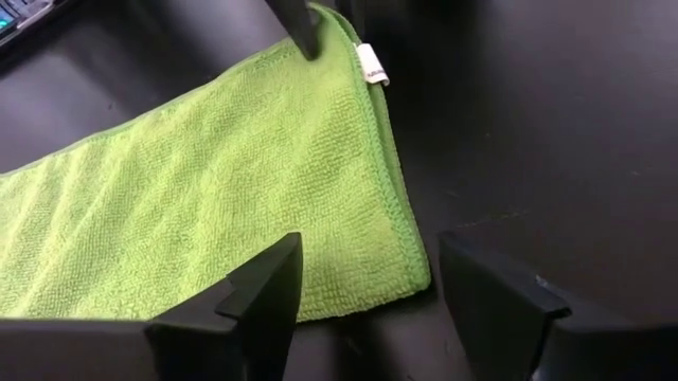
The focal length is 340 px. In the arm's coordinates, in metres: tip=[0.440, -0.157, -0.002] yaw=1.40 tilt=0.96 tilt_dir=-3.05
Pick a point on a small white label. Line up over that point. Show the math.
Small white label: pixel (375, 75)
Where the gripper would land: (378, 259)
Gap right in the picture ≈ 0.005 m
Gap up in the picture ≈ 0.087 m
Picture right, in the arm's axes = (cos(yaw), sin(yaw)) = (cos(1.40), sin(1.40)) = (0.170, 0.985)
Picture up, in the arm's axes = (-sin(yaw), cos(yaw)) = (-0.985, 0.170)
Move = gap right · picture right + gap up · picture up = 0.005 · (0.170, 0.985) + 0.087 · (-0.985, 0.170) = (-0.085, 0.020) m
New position = tip + move = (0.440, -0.157) + (-0.085, 0.020) = (0.355, -0.137) m
Distance to move = √((-0.085)² + 0.020²) = 0.087 m
Already lined up (within 0.02 m)? 0.087 ≥ 0.02, so no
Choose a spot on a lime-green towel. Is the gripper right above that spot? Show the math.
Lime-green towel: pixel (260, 160)
Where the gripper would land: (378, 259)
Gap right in the picture ≈ -0.055 m
Gap up in the picture ≈ 0.059 m
Picture right, in the arm's axes = (cos(yaw), sin(yaw)) = (cos(1.40), sin(1.40)) = (0.170, 0.985)
Picture up, in the arm's axes = (-sin(yaw), cos(yaw)) = (-0.985, 0.170)
Move = gap right · picture right + gap up · picture up = -0.055 · (0.170, 0.985) + 0.059 · (-0.985, 0.170) = (-0.067, -0.044) m
New position = tip + move = (0.440, -0.157) + (-0.067, -0.044) = (0.373, -0.201) m
Distance to move = √((-0.067)² + (-0.044)²) = 0.080 m
Lined up (within 0.02 m)? 0.080 ≥ 0.02, so no
